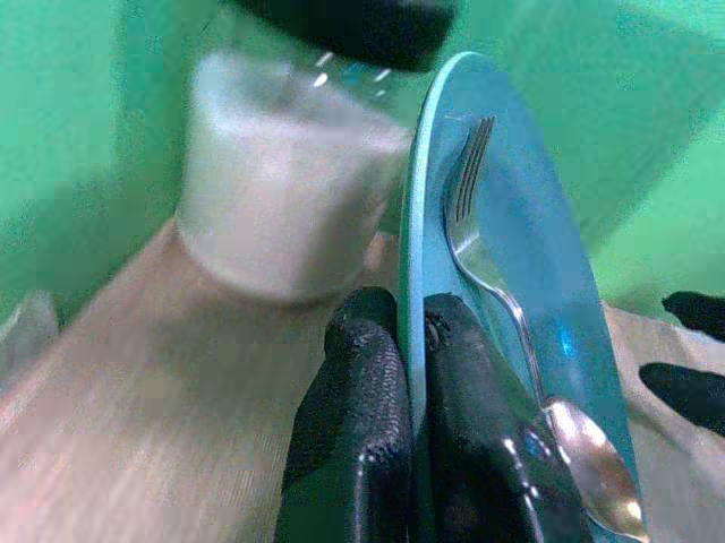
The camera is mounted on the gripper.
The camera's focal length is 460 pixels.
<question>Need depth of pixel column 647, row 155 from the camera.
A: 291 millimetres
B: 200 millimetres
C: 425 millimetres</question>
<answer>A</answer>
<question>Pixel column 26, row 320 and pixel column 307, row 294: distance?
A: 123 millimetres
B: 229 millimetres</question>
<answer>A</answer>
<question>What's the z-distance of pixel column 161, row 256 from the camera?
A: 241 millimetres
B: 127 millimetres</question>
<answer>A</answer>
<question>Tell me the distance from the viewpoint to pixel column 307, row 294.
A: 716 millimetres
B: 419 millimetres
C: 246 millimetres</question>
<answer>C</answer>
